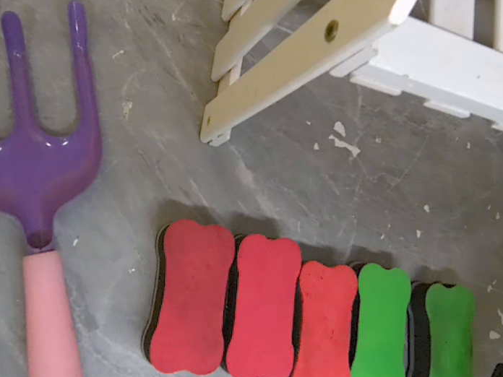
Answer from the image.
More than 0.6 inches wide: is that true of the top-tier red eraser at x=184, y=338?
Yep
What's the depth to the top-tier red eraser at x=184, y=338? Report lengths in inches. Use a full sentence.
Relative to the camera, the top-tier red eraser at x=184, y=338 sits at a depth of 9.5 inches.
